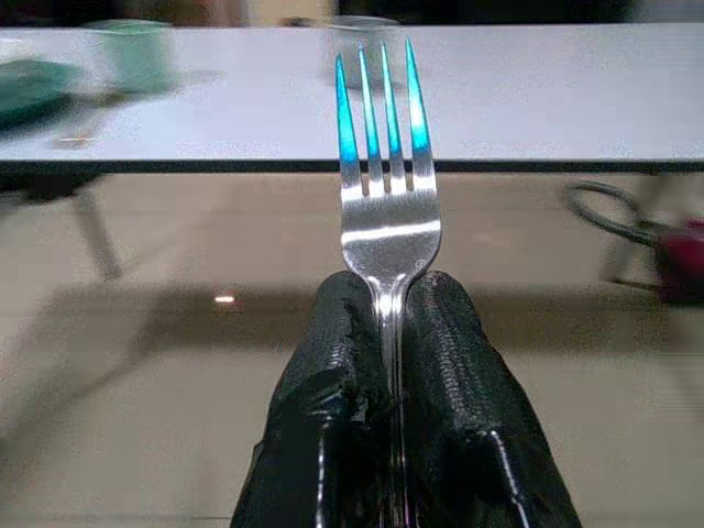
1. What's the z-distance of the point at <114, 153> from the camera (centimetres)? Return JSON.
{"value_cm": 45.5}
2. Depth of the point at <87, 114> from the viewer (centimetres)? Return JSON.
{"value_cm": 54.5}
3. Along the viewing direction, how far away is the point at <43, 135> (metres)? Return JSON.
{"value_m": 0.491}
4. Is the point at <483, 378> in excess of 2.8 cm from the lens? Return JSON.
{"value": true}
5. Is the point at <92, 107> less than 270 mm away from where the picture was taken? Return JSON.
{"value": false}
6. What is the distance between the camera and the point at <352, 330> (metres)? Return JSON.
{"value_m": 0.072}
